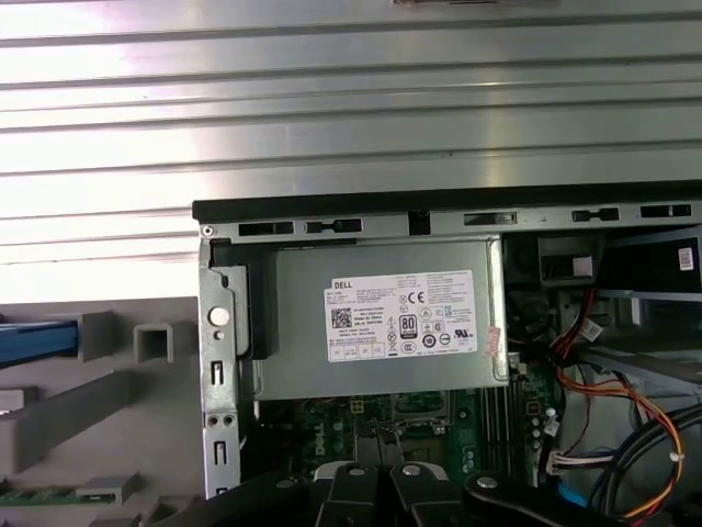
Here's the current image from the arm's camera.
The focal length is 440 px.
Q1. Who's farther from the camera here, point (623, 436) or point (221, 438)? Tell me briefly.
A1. Point (623, 436) is the more distant one.

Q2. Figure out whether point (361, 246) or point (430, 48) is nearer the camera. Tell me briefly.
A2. It looks like point (361, 246) is nearer.

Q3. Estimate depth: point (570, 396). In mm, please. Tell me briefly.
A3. 356 millimeters, roughly.

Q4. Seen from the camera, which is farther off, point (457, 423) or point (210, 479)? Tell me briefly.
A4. Point (457, 423), it's more distant.

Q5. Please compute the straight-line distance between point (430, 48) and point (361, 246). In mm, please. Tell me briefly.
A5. approx 257 millimeters

